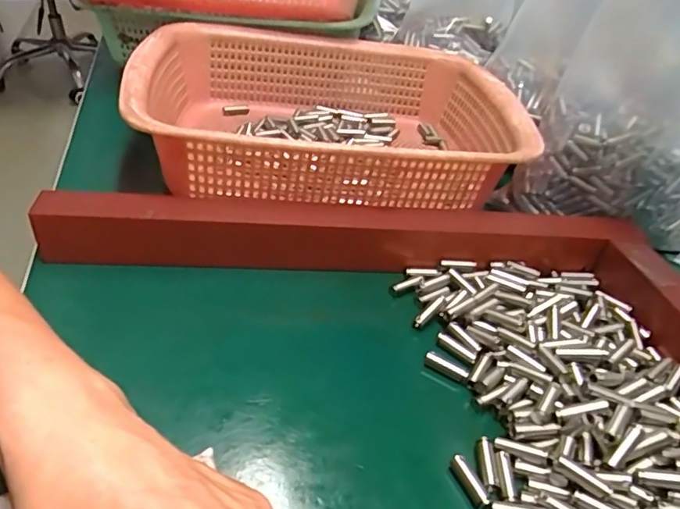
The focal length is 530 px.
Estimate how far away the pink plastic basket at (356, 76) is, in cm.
43.4
